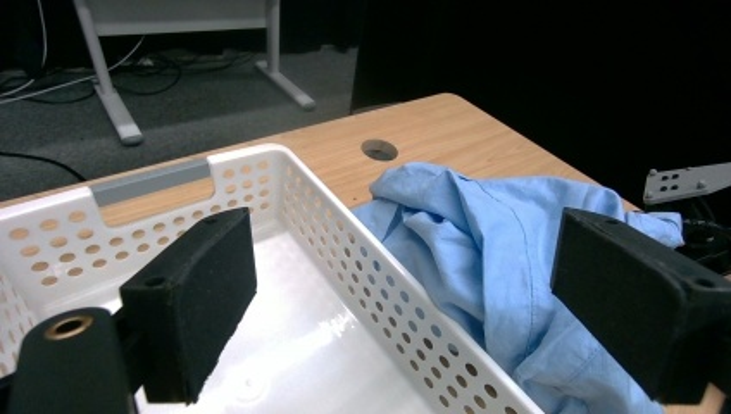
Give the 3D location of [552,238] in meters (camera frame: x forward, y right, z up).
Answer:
(0.236, 0.118, -0.020)

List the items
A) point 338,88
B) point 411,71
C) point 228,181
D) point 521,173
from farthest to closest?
point 338,88
point 411,71
point 521,173
point 228,181

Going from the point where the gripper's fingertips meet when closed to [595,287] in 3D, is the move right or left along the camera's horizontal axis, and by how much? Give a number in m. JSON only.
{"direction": "right", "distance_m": 0.041}

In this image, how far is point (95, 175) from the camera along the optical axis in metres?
1.199

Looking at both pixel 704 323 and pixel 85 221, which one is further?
pixel 85 221

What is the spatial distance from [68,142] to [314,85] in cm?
108.6

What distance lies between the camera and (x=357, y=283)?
0.292 meters

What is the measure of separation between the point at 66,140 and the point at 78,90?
0.363 m

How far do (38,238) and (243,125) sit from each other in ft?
4.562

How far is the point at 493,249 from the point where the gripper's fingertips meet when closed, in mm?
123

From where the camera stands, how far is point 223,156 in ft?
0.988

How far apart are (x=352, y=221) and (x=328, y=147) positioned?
22.7 cm

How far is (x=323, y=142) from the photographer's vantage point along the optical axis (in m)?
0.486

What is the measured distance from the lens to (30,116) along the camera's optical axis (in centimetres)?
136.1

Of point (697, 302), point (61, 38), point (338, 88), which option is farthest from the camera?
point (338, 88)

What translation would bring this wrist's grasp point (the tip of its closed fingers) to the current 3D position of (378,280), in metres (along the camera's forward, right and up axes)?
(0.155, -0.001, -0.045)

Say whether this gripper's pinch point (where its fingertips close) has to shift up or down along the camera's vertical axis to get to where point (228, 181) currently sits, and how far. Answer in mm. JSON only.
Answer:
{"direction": "up", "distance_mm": 29}

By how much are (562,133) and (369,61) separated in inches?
24.90

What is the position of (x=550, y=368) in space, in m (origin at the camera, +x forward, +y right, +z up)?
(0.191, 0.095, -0.083)

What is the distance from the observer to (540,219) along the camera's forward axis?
25.1cm

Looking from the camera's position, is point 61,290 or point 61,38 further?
point 61,38

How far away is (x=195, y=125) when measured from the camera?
1.498 meters

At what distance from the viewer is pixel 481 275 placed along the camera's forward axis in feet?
0.741

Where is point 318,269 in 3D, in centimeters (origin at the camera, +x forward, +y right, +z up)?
(33.4, -4.3, -5.6)

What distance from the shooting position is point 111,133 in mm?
1368

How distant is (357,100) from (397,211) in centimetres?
102.7

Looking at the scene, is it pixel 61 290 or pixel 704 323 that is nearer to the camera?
pixel 704 323
